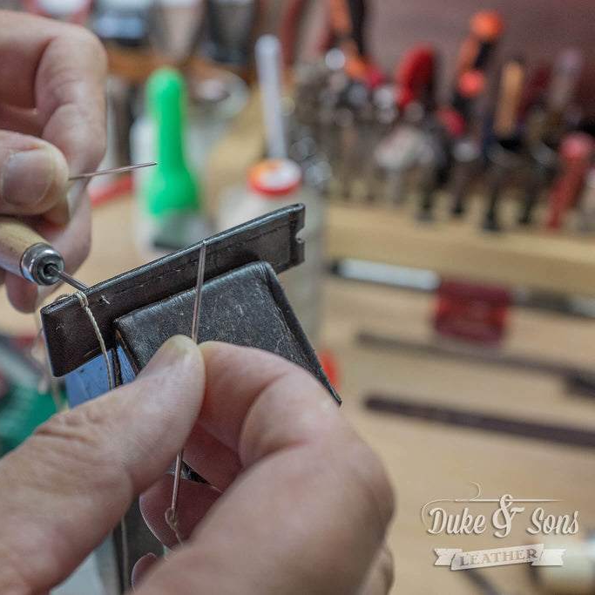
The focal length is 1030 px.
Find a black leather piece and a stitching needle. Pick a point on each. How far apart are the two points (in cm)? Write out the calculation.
Black leather piece: at (165, 283), depth: about 27.4 cm
Stitching needle: at (178, 462), depth: about 27.7 cm
Gap in the image plane: about 4.8 cm
Depth gap = 27.7 - 27.4 = 0.3 cm
Straight-line distance = sqrt(gap in the image plane^2 + depth gap^2) = sqrt(4.8^2 + 0.3^2) = 4.8 cm
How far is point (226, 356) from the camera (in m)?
0.263
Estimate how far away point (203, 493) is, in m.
0.285
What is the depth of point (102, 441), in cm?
25.2
